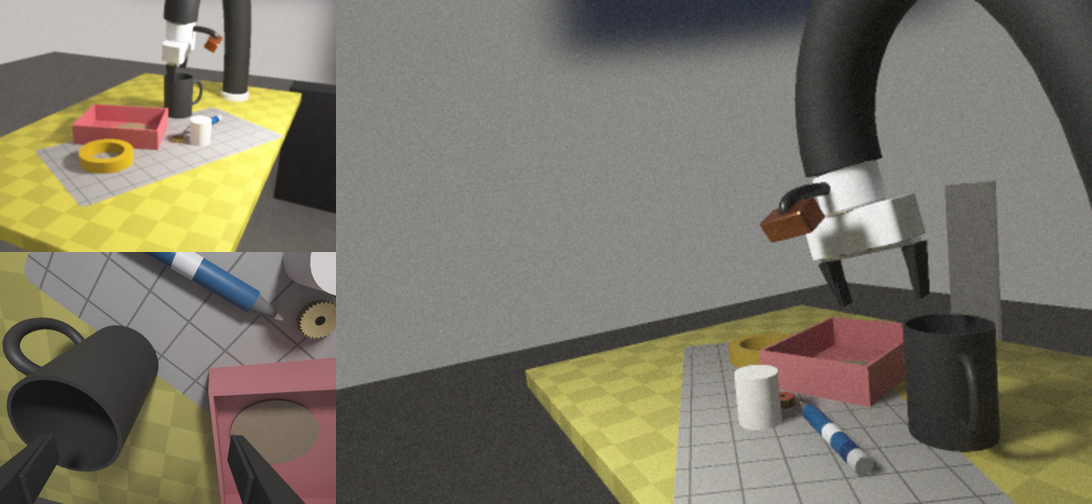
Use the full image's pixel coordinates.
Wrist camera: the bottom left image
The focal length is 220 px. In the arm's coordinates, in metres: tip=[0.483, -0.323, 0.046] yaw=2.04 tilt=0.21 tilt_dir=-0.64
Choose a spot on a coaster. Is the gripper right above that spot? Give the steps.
Coaster: at (277, 429)
Spot straight below the gripper: (177, 354)
Gap right in the picture ≈ 0.111 m
Gap up in the picture ≈ -0.073 m
Picture right, in the arm's axes = (cos(yaw), sin(yaw)) = (cos(2.04), sin(2.04)) = (-0.452, 0.892)
Picture up, in the arm's axes = (-sin(yaw), cos(yaw)) = (-0.892, -0.452)
Move = gap right × picture right + gap up × picture up = 0.111 × (-0.452, 0.892) + (-0.073) × (-0.892, -0.452) = (0.015, 0.132) m
New position = tip + move = (0.483, -0.323) + (0.015, 0.132) = (0.498, -0.191) m
Length of the move = √(0.015² + 0.132²) = 0.133 m
Lined up (within 0.02 m)? 0.133 ≥ 0.02, so no
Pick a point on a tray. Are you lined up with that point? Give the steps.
Tray: at (279, 378)
Spot straight below the gripper: (177, 354)
Gap right in the picture ≈ 0.090 m
Gap up in the picture ≈ -0.001 m
Picture right, in the arm's axes = (cos(yaw), sin(yaw)) = (cos(2.04), sin(2.04)) = (-0.452, 0.892)
Picture up, in the arm's axes = (-sin(yaw), cos(yaw)) = (-0.892, -0.452)
Move = gap right × picture right + gap up × picture up = 0.090 × (-0.452, 0.892) + (-0.001) × (-0.892, -0.452) = (-0.040, 0.081) m
New position = tip + move = (0.483, -0.323) + (-0.040, 0.081) = (0.443, -0.242) m
Length of the move = √((-0.040)² + 0.081²) = 0.090 m
Lined up (within 0.02 m)? 0.090 ≥ 0.02, so no
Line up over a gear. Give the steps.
Gear: at (321, 325)
Spot straight below the gripper: (177, 354)
Gap right in the picture ≈ 0.116 m
Gap up in the picture ≈ 0.040 m
Picture right, in the arm's axes = (cos(yaw), sin(yaw)) = (cos(2.04), sin(2.04)) = (-0.452, 0.892)
Picture up, in the arm's axes = (-sin(yaw), cos(yaw)) = (-0.892, -0.452)
Move = gap right × picture right + gap up × picture up = 0.116 × (-0.452, 0.892) + 0.040 × (-0.892, -0.452) = (-0.088, 0.085) m
New position = tip + move = (0.483, -0.323) + (-0.088, 0.085) = (0.395, -0.238) m
Length of the move = √((-0.088)² + 0.085²) = 0.122 m
Lined up already (within 0.02 m)? 0.122 ≥ 0.02, so no
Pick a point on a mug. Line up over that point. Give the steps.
Mug: at (70, 412)
Spot straight below the gripper: (177, 354)
Gap right in the picture ≈ -0.088 m
Gap up in the picture ≈ -0.041 m
Picture right, in the arm's axes = (cos(yaw), sin(yaw)) = (cos(2.04), sin(2.04)) = (-0.452, 0.892)
Picture up, in the arm's axes = (-sin(yaw), cos(yaw)) = (-0.892, -0.452)
Move = gap right × picture right + gap up × picture up = -0.088 × (-0.452, 0.892) + (-0.041) × (-0.892, -0.452) = (0.076, -0.060) m
New position = tip + move = (0.483, -0.323) + (0.076, -0.060) = (0.559, -0.383) m
Length of the move = √(0.076² + (-0.060)²) = 0.097 m
Lined up already (within 0.02 m)? 0.097 ≥ 0.02, so no
